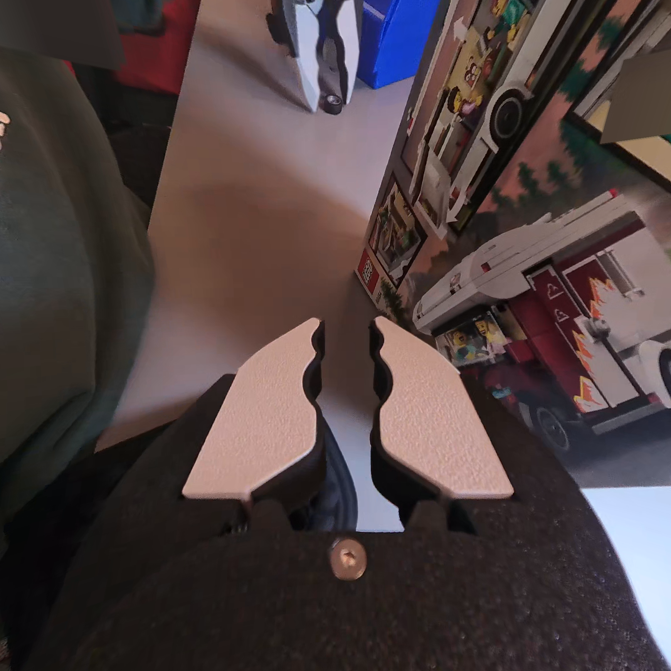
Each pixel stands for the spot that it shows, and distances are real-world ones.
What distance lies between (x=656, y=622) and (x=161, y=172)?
55.1 centimetres

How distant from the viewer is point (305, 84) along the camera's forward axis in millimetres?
371

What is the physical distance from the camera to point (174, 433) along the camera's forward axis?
0.077 metres

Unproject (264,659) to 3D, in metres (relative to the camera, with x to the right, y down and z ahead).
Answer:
(-0.009, 0.042, 0.039)

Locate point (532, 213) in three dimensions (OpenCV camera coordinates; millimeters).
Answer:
(80, -48, 122)

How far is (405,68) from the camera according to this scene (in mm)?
457

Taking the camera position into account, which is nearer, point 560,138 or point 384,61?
point 560,138

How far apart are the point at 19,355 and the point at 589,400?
0.268 m

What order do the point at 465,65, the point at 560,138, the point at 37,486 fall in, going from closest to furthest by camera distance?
1. the point at 560,138
2. the point at 465,65
3. the point at 37,486

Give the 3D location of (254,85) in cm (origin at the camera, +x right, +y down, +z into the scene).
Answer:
(-10.1, -31.8, 41.1)

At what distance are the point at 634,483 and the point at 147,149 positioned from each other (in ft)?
1.550

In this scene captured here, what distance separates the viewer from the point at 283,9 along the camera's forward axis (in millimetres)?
323

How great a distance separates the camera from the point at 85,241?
202mm

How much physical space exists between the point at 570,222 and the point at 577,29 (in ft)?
0.181

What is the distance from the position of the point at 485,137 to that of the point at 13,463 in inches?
10.85

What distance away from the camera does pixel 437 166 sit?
0.521 ft

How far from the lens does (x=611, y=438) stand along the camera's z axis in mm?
129

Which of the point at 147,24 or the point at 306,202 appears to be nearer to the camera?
the point at 306,202

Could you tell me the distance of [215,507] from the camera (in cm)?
6.1

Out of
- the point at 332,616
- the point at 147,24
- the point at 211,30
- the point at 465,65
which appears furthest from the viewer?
the point at 211,30

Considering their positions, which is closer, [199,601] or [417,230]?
[199,601]

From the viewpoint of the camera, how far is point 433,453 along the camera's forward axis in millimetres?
69

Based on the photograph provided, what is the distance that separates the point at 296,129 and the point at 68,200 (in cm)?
28.1
